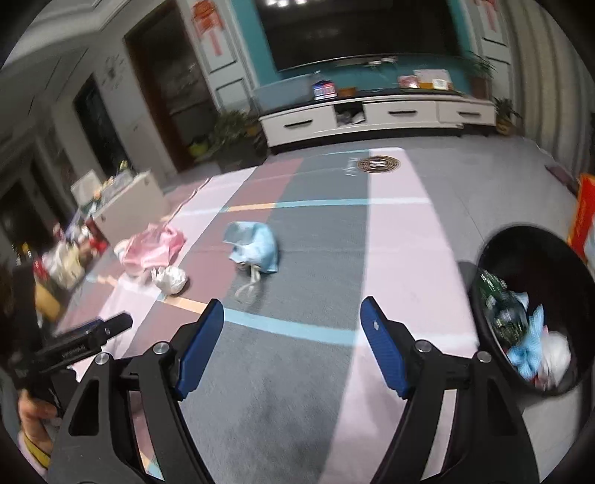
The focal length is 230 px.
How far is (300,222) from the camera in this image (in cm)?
33.2

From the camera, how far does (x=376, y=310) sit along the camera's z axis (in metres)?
0.10

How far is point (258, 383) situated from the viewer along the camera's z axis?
172mm

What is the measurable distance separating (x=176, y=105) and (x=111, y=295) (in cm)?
322.9

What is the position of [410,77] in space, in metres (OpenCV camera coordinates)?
(0.987, -1.406, 1.389)

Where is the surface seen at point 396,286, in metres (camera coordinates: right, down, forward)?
(0.101, 0.044, 0.210)

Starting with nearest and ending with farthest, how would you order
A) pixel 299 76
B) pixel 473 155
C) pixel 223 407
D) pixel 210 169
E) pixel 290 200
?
pixel 223 407
pixel 290 200
pixel 473 155
pixel 299 76
pixel 210 169

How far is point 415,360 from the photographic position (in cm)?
6.6

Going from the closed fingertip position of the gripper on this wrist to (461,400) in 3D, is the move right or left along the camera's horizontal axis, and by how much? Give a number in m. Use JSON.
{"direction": "right", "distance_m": 0.064}

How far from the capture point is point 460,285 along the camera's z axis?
7.23 inches

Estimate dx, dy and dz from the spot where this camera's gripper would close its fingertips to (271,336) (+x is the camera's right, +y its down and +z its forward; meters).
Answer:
(-0.024, 0.054, 0.078)

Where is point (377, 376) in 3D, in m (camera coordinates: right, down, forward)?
(0.065, 0.106, 0.152)

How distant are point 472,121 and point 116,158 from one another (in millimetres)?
4716

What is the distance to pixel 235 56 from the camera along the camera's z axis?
1.55 m

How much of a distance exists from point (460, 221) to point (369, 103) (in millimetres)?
1175

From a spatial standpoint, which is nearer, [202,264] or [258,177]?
[202,264]

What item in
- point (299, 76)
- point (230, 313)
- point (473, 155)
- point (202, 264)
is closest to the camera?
point (230, 313)

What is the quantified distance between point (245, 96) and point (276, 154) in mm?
700

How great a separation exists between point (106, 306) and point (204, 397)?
29.8 centimetres

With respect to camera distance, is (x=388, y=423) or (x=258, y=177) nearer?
(x=388, y=423)

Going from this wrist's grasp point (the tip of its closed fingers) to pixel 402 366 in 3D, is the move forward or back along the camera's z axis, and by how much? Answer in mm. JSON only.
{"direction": "back", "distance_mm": 63}

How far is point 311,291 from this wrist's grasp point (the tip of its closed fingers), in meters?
0.11

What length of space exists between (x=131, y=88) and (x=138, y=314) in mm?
3117

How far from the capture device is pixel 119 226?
0.42 metres

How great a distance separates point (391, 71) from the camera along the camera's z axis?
4.623ft

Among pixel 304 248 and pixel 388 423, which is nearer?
pixel 388 423

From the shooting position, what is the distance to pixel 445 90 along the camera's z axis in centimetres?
126.4
